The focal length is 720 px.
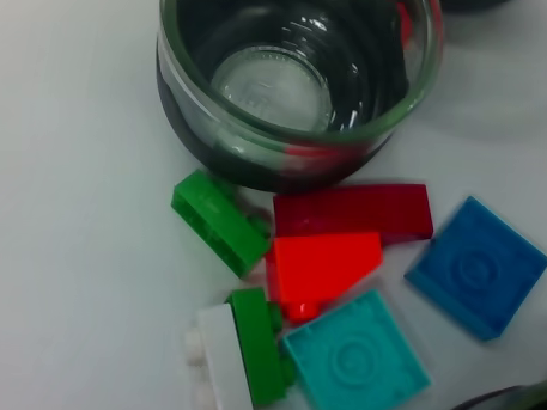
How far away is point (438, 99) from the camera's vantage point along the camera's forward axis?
0.819 ft

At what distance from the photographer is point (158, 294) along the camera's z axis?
0.685 ft

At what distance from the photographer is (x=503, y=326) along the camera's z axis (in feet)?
0.702

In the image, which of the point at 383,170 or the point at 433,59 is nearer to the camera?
the point at 433,59

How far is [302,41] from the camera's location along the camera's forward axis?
236mm

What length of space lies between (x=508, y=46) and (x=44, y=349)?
0.186 metres

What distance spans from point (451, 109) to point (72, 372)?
14.9 centimetres

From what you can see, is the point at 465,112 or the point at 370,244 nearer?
the point at 370,244

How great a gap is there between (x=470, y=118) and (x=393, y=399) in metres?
0.102

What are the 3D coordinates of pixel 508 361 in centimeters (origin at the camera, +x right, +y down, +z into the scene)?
(7.1, 4.8, 22.1)

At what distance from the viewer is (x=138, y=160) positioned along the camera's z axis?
8.75 inches

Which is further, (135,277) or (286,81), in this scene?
(286,81)

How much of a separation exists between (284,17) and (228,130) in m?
0.063

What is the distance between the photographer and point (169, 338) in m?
0.205

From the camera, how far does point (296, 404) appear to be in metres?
0.205

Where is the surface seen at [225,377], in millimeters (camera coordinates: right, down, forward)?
(-13, 46, 192)

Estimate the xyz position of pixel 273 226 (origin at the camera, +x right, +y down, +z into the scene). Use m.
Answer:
(0.000, 0.007, 0.220)

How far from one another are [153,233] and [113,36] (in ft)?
0.222

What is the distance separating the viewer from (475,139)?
9.72 inches

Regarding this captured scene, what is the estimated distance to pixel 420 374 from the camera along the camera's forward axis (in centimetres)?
20.5

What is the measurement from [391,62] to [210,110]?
0.061 metres
